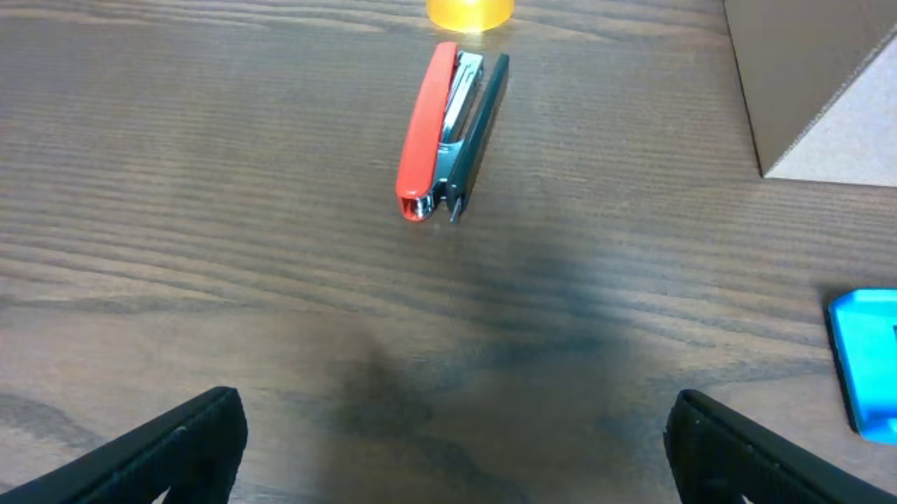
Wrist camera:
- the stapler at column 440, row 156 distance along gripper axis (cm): 13.2
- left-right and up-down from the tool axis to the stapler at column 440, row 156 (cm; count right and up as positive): (-0.5, 2.1)
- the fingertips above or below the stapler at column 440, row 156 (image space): below
